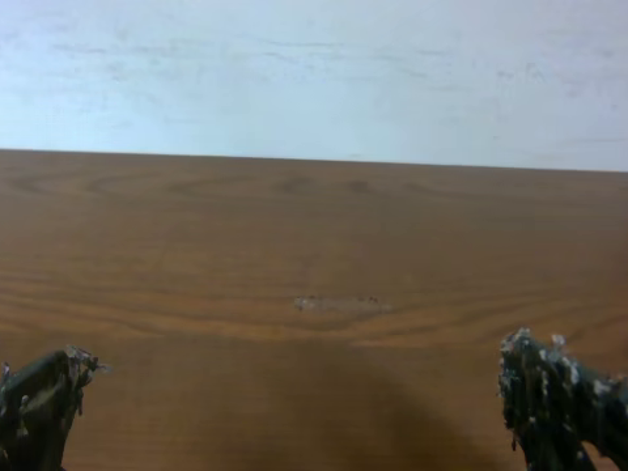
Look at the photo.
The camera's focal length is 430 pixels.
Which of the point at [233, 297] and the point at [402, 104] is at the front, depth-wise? point at [233, 297]
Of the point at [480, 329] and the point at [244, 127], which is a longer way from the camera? point at [244, 127]
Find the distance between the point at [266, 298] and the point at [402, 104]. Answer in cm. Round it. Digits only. 36
